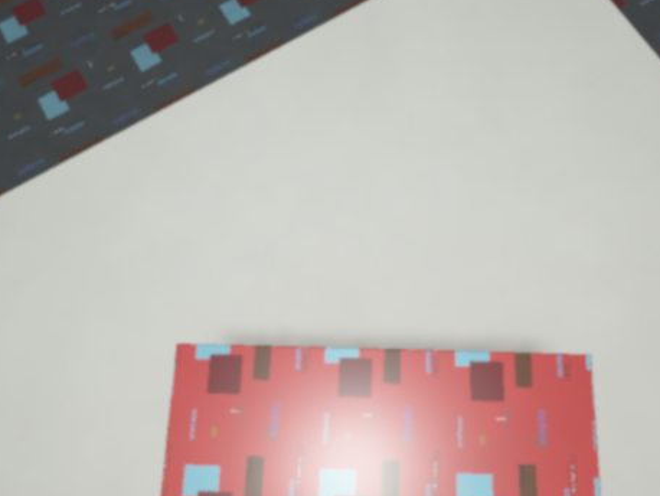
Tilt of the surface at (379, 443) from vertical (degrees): 90
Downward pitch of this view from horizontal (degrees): 73
